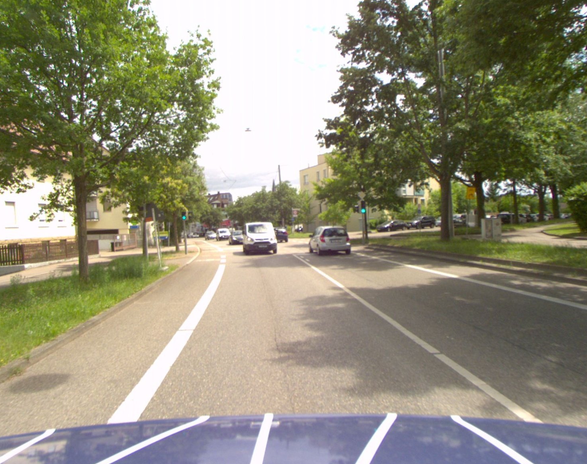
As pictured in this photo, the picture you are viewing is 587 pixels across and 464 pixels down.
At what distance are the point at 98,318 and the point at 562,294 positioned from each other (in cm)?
977

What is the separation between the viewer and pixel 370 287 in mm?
10157

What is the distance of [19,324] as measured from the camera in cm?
643

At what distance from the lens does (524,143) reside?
49.6 ft

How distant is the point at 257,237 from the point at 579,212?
694 inches

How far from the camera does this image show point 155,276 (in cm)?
1230

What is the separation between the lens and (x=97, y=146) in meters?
13.4

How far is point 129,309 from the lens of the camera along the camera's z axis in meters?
7.76

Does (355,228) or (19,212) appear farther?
(355,228)

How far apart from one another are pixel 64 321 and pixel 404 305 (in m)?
6.55

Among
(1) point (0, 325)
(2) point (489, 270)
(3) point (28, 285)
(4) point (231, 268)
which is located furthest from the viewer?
(4) point (231, 268)

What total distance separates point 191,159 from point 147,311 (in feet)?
26.8

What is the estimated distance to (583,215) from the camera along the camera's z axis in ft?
67.2

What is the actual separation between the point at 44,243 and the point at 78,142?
19.6m

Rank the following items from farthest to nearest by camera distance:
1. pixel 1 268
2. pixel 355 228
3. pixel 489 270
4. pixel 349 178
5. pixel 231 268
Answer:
pixel 355 228 > pixel 349 178 > pixel 1 268 > pixel 231 268 > pixel 489 270

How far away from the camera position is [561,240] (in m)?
21.5

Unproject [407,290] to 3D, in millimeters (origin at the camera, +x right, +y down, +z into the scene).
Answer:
(2853, 1484, 9490)

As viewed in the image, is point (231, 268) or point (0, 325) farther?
point (231, 268)

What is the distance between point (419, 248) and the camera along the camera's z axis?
19.0 metres

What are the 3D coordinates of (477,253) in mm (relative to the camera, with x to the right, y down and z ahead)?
(6899, 804, 14361)

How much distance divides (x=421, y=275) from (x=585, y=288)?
171 inches

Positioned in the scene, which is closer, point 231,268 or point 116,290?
point 116,290

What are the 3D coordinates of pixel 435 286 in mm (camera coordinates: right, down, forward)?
(3715, 1453, 9979)
